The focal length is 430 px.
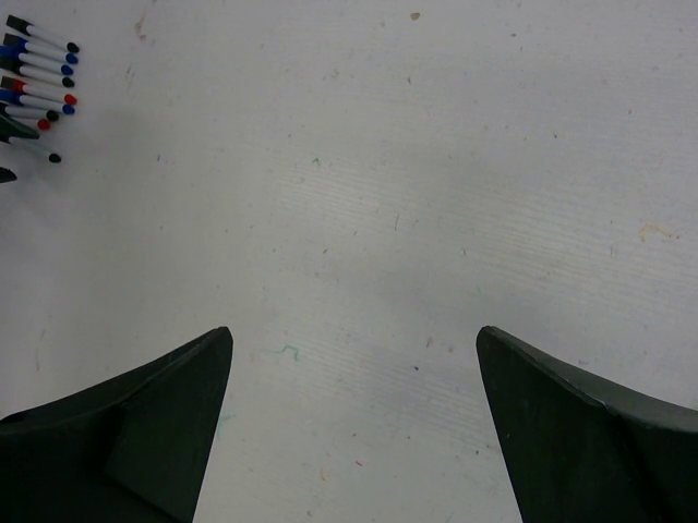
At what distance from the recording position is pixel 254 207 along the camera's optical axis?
13.60 inches

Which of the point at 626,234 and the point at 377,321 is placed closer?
the point at 626,234

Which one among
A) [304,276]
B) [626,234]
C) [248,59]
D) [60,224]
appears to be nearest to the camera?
[626,234]

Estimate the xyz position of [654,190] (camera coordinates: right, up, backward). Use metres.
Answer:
(0.175, 0.046, -0.249)

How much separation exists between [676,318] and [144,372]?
27.3 centimetres

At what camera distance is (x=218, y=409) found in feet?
0.447

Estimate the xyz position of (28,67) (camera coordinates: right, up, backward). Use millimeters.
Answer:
(-347, 212, -447)

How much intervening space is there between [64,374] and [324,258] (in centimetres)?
30.0

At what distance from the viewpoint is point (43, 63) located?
437 millimetres

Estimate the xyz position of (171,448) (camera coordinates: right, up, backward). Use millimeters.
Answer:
(-44, -43, -102)

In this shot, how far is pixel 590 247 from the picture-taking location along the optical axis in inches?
10.22

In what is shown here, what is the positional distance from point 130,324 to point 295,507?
216 millimetres

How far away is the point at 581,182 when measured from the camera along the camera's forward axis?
0.263 meters

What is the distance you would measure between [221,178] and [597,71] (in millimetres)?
283

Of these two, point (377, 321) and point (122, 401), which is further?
point (377, 321)

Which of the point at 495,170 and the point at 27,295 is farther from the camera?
the point at 27,295

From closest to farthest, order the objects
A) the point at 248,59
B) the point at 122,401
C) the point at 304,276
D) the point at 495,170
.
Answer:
the point at 122,401
the point at 495,170
the point at 304,276
the point at 248,59

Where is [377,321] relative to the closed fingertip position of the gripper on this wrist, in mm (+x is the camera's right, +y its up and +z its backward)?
(16, -20, -156)

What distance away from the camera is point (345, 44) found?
0.323 metres

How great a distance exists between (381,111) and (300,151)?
6.9 centimetres

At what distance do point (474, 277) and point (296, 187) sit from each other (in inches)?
5.94

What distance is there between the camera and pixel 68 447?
0.215 feet

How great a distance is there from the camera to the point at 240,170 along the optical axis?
35.2 cm

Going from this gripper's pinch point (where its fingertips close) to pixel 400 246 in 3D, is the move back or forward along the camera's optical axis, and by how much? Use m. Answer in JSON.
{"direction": "forward", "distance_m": 0.152}

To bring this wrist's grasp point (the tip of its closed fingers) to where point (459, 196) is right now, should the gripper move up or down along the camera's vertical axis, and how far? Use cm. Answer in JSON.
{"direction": "up", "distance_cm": 6.6}

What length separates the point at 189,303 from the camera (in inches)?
14.37

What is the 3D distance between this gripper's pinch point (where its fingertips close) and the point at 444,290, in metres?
0.153
